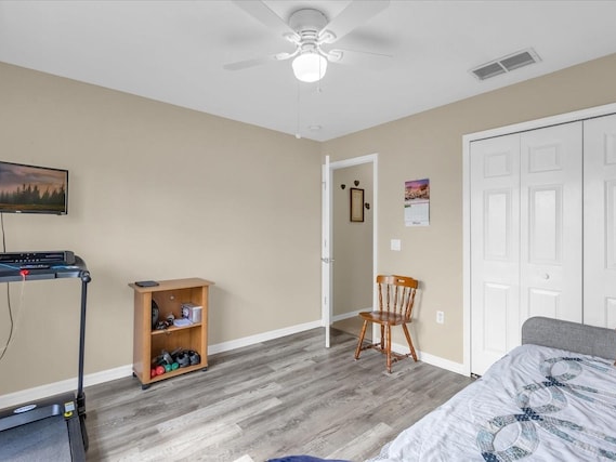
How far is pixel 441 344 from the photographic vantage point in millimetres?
3166

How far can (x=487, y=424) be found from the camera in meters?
1.15

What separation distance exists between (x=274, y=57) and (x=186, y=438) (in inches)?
95.3

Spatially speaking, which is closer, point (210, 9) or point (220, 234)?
point (210, 9)

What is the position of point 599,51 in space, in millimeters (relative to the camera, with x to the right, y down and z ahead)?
(2018, -1244, 2210)

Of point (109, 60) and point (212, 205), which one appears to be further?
point (212, 205)

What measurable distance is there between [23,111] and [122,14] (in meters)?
1.34

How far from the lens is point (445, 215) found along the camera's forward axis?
3.16 meters

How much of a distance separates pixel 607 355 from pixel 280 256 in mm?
3088

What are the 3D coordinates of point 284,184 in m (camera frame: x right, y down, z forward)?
(-0.30, -0.60, 4.12)

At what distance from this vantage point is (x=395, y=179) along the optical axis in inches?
141

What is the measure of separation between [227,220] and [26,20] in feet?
7.15

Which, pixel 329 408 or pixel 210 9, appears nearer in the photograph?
pixel 210 9

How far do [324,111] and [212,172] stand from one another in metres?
1.36

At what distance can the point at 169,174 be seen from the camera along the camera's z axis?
3.21 m

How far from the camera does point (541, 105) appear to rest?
255cm

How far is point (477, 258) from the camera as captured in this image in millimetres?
2920

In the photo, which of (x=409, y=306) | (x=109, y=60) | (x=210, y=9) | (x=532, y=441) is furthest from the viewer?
(x=409, y=306)

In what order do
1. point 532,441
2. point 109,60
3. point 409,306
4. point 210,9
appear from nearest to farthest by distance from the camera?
point 532,441 < point 210,9 < point 109,60 < point 409,306

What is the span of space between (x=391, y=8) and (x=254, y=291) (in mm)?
3049

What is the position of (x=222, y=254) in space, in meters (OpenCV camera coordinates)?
(-0.95, 0.26, 3.59)

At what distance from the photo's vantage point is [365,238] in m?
5.15

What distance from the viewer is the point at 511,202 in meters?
2.72
